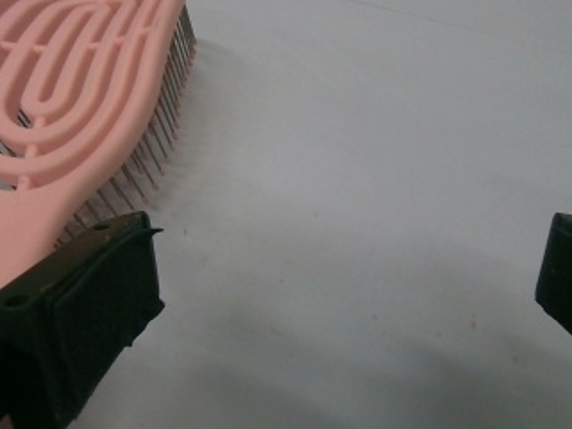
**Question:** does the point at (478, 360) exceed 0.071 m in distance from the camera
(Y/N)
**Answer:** Y.

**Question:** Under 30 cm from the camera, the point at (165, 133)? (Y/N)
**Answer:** Y.

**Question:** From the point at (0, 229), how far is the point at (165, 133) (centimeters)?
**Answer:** 6 cm.

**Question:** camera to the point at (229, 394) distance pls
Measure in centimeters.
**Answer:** 11 cm.

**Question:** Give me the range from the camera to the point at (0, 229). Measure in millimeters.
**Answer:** 105 mm.

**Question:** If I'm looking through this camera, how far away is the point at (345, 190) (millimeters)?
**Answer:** 145 mm.

